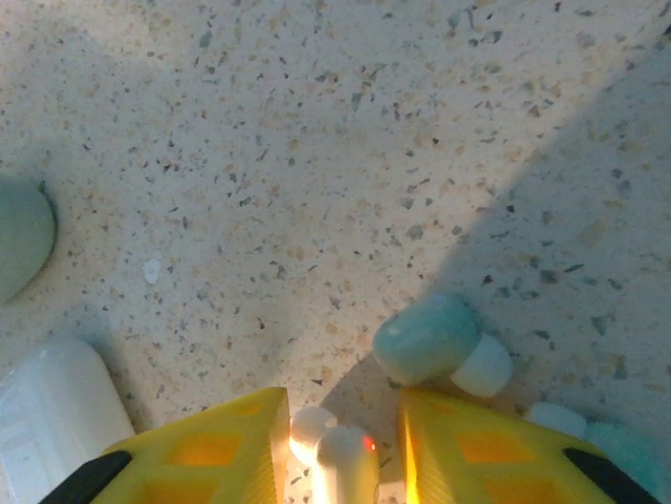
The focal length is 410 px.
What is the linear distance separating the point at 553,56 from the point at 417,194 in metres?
0.04

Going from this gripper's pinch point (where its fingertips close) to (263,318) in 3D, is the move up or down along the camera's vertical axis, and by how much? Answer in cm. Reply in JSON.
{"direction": "up", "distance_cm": 1.8}

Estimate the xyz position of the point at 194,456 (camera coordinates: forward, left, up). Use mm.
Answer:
(72, 25, -35)

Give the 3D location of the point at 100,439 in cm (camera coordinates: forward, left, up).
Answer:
(11.5, 6.7, -5.2)

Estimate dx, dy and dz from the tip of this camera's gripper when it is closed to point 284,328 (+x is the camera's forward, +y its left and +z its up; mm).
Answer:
(15, 15, 16)

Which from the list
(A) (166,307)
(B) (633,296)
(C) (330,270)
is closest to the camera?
(B) (633,296)

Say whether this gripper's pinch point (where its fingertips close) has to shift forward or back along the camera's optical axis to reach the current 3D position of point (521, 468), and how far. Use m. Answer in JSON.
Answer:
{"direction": "back", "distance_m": 0.035}

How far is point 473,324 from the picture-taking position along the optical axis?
3.28 inches

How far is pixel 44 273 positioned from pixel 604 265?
17.4 centimetres

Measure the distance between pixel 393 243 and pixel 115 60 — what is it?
0.378 ft

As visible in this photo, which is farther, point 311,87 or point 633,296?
point 311,87

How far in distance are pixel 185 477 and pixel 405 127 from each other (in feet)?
0.27

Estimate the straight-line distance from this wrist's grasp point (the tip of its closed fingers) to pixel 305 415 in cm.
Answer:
1.2

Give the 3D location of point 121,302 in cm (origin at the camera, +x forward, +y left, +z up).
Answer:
(13.3, 7.0, -1.5)

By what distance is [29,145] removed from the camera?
15.5 centimetres

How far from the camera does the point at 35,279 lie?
151 mm

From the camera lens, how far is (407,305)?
9.5cm

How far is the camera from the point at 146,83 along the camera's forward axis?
0.13 m

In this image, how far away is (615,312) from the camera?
78 millimetres

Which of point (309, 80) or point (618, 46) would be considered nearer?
point (618, 46)

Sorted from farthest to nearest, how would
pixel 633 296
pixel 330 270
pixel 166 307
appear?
pixel 166 307 → pixel 330 270 → pixel 633 296

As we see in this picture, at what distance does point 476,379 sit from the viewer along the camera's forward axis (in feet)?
0.27

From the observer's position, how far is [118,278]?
133 millimetres

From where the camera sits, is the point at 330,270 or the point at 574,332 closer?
the point at 574,332

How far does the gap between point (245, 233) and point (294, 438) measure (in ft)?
0.18

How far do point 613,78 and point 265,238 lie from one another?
85mm

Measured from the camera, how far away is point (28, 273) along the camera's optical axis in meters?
0.14
